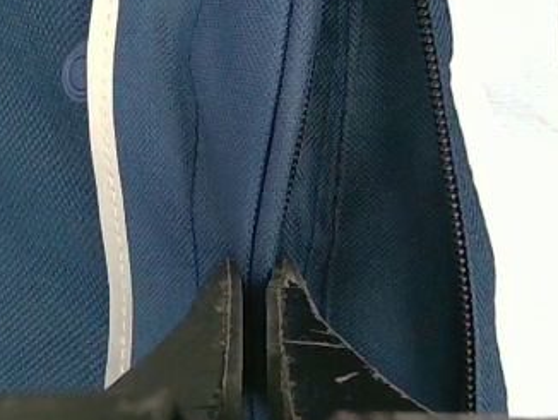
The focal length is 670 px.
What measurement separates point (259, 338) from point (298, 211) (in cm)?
3.4

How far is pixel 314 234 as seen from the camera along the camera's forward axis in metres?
0.14

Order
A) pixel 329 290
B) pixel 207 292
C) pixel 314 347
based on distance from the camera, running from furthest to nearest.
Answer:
pixel 329 290 > pixel 207 292 > pixel 314 347

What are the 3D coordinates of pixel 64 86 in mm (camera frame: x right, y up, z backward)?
(-47, 27, -144)

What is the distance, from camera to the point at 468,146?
116mm

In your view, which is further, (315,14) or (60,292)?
(60,292)

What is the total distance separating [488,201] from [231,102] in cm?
4.9

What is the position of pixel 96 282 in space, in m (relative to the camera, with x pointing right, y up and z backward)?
(-0.042, -0.016, -0.152)

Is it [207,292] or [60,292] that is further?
[60,292]

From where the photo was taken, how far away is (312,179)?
133mm

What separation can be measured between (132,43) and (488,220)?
75 mm

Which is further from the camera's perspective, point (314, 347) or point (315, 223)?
point (315, 223)

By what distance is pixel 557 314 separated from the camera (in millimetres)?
128

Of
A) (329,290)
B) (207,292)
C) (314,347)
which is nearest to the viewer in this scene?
(314,347)

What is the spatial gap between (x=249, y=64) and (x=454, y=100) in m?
0.04

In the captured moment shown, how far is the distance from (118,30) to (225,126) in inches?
1.17

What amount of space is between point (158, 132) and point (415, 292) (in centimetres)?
6.1

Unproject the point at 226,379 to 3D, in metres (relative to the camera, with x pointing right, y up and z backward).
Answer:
(-0.007, -0.021, -0.085)

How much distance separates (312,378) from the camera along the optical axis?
0.09 m

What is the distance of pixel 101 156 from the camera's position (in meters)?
0.14

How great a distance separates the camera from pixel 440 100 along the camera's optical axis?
11.4 centimetres

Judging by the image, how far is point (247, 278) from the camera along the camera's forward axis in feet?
0.43

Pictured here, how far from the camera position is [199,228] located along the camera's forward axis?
0.13 metres
